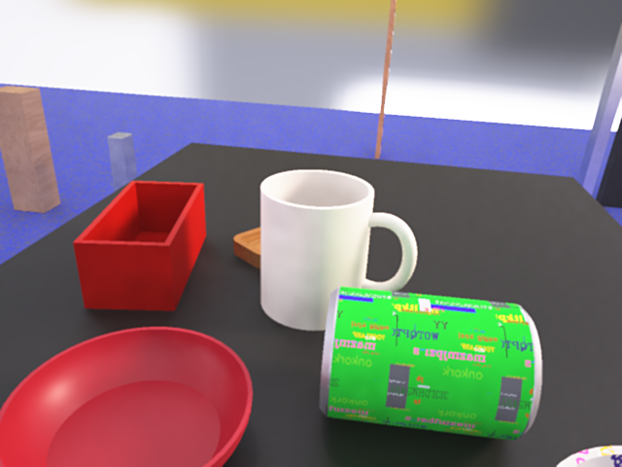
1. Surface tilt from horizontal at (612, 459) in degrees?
78°
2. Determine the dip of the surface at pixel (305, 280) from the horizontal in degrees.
90°
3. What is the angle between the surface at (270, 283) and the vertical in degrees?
0°
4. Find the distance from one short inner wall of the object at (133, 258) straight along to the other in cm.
12.6 centimetres
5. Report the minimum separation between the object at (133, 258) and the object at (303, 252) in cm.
6.5 centimetres
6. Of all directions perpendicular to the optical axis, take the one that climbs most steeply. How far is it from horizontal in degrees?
65°
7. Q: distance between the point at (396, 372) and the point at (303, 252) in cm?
11.7 centimetres
